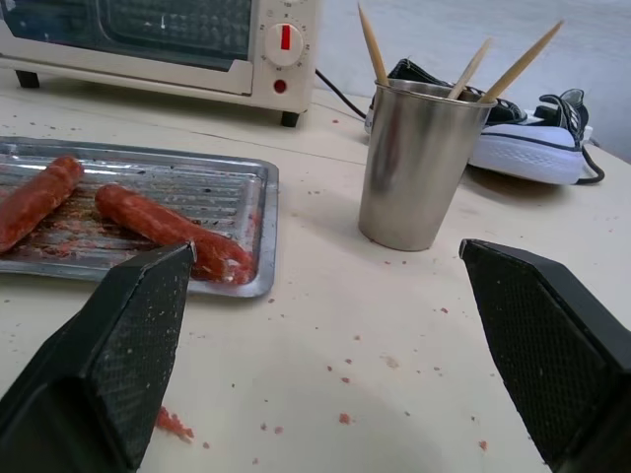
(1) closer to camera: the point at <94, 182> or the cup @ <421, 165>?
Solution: The cup @ <421, 165>.
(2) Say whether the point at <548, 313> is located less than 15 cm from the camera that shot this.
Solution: Yes.
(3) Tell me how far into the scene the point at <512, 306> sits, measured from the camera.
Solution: 8.0 cm.
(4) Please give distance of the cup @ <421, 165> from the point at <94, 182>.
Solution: 20.4 cm.
